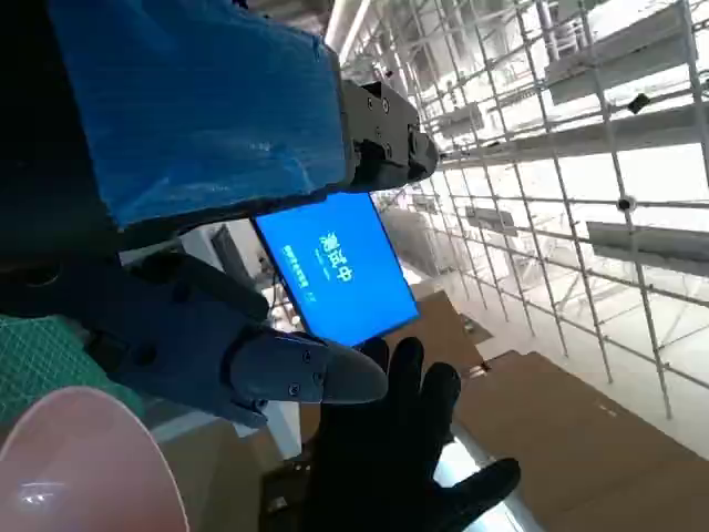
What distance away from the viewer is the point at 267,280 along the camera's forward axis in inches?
53.14

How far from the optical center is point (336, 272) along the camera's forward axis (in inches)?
49.04

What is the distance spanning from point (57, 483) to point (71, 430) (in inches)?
1.28

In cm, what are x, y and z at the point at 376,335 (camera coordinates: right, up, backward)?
(6.8, -19.7, -128.9)

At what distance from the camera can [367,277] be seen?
1.26 m

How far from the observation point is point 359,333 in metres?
1.28

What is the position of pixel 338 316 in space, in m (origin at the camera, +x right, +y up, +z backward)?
(-0.043, -0.138, -1.266)

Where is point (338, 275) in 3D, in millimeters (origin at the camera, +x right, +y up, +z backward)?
(-42, -19, -1249)

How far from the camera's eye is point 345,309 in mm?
1266

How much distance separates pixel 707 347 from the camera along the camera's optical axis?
266.6cm

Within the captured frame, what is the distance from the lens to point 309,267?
1.23 metres

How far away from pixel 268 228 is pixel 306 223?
0.343 feet

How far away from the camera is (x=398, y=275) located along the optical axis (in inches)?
50.20

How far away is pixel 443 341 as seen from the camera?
2.98m
